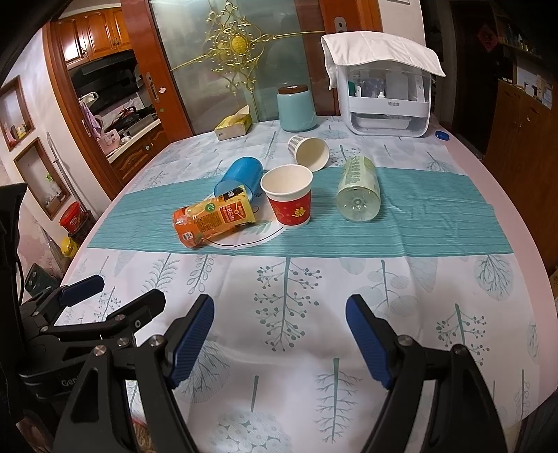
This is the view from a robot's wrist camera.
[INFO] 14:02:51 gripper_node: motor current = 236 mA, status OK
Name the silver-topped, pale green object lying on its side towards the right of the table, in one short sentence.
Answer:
It is a drink can.
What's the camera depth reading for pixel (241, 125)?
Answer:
roughly 59.4 centimeters
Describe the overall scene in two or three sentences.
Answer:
A robot gripper reaches over a dining table covered with a plant-patterned cloth, where several cups and cans stand or lie towards the far side. Behind them are a tissue box, a lidded container and a white rack partly covered by a cloth. A doorway at the left opens onto a kitchen with wooden cabinets.
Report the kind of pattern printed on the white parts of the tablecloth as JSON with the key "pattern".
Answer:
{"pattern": "leafy plant sprigs"}
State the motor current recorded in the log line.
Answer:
236 mA
